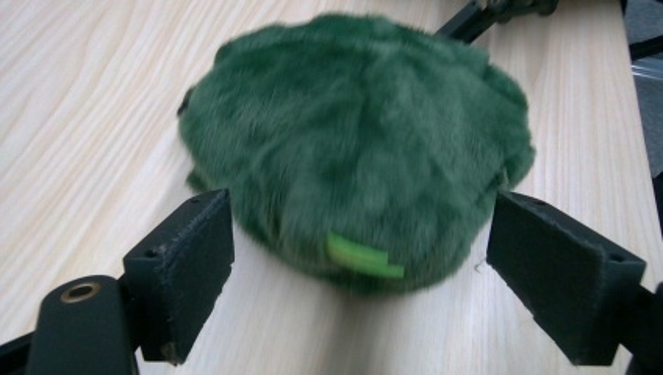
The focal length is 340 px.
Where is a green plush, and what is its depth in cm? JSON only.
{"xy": [352, 117], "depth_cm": 15.0}
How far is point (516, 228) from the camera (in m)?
0.088
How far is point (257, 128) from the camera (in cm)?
16.5
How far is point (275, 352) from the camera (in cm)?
14.9
